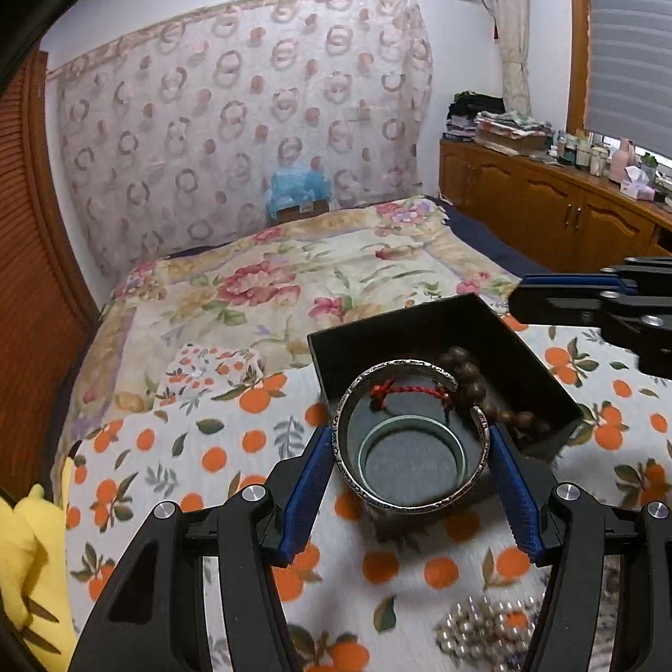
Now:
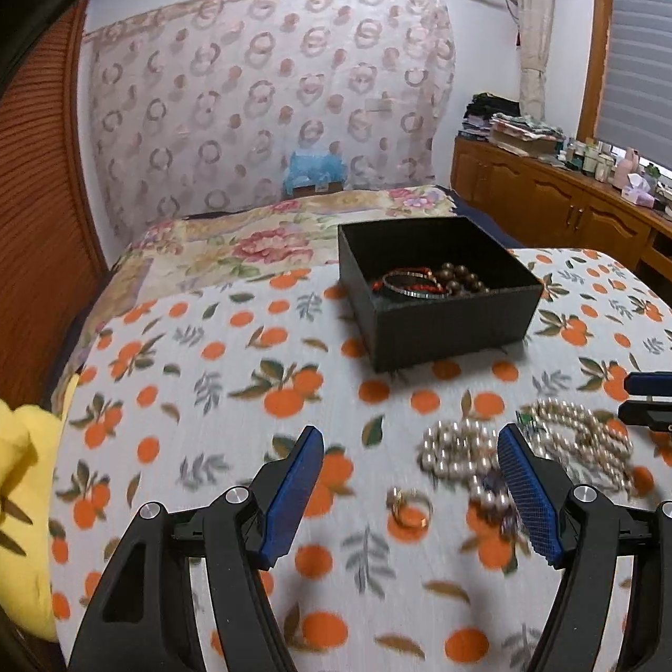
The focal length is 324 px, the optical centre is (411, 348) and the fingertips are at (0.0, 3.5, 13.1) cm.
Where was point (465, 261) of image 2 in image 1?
[472, 344]
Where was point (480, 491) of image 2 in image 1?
[503, 668]
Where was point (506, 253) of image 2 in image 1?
[531, 353]
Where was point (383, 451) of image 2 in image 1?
[399, 635]
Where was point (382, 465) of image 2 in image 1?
[399, 650]
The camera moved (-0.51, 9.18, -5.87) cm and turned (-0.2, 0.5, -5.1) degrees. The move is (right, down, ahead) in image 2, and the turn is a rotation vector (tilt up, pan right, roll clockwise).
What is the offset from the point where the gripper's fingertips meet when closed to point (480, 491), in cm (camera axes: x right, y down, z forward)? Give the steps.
In image 1: (503, 668)
Lens distortion: too large to triangulate
Depth by eye ≈ 15.9 cm
Right of the camera ≈ 3.7 cm
Down from the camera ≈ 7.7 cm
Offset = (right, down, depth) − fingertips = (3.7, 7.7, 15.9) − (0.0, 3.5, 13.1) = (3.7, 4.2, 2.8) cm
Between the fingers? no
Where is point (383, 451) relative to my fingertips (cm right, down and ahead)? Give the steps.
In image 1: (399, 635)
Lens distortion: too large to triangulate
Depth by eye ≈ 18.1 cm
Right of the camera ≈ -1.7 cm
Down from the camera ≈ 6.0 cm
Offset = (right, down, depth) − fingertips = (-1.7, 6.0, 18.1) − (0.0, 3.5, 13.1) = (-1.7, 2.5, 5.0) cm
Between the fingers? no
